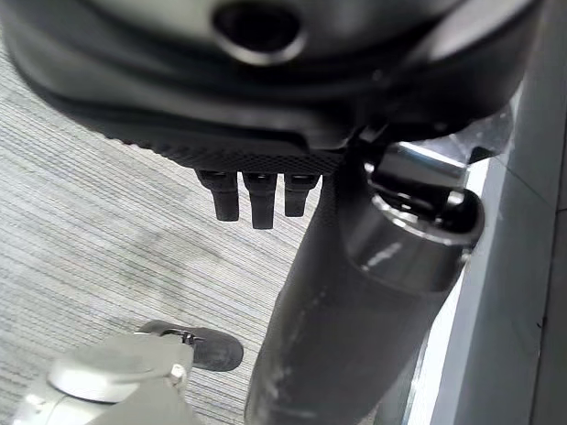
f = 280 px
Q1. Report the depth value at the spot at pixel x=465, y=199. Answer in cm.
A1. 5.9 cm.

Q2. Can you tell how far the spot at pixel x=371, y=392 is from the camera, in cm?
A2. 7.4 cm.

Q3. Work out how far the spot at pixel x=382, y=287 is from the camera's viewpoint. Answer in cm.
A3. 5.9 cm.

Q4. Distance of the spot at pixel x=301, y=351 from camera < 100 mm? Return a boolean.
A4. True

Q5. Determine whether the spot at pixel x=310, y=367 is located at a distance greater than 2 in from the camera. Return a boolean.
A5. True

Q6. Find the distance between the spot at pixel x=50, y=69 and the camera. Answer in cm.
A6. 4.9 cm.

